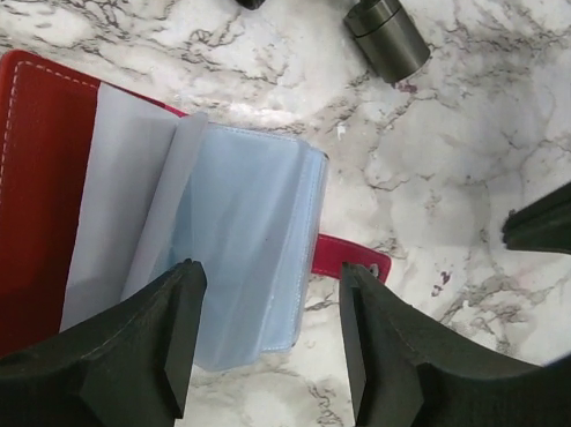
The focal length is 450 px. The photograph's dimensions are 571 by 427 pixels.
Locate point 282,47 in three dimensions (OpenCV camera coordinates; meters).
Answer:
(-0.001, -0.079, 0.217)

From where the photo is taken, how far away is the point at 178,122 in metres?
0.138

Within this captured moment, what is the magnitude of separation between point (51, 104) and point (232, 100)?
0.094 meters

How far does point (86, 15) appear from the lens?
0.563ft

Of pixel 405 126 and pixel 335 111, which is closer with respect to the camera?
pixel 335 111

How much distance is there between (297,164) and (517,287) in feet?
0.895

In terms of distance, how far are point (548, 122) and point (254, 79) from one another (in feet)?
0.827

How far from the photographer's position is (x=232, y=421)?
0.230 m

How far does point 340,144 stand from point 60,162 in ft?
0.486

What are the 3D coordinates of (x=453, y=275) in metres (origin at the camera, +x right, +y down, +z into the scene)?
(0.115, 0.042, 0.307)

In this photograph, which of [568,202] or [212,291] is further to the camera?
[568,202]

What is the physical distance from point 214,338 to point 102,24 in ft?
0.417

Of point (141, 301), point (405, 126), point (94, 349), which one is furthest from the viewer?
point (405, 126)

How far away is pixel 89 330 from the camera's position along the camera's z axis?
0.089 m

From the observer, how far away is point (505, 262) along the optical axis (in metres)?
0.337

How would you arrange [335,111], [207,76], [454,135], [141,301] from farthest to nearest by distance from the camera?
[454,135]
[335,111]
[207,76]
[141,301]

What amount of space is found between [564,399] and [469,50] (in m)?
0.290

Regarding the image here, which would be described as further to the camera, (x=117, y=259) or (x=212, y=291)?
(x=212, y=291)

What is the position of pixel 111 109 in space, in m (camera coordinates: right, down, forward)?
(-0.048, -0.029, 0.125)

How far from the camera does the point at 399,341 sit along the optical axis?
83 mm

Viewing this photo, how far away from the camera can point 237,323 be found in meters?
0.165

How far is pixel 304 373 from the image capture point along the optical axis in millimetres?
250

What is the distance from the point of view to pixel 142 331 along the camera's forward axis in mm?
95
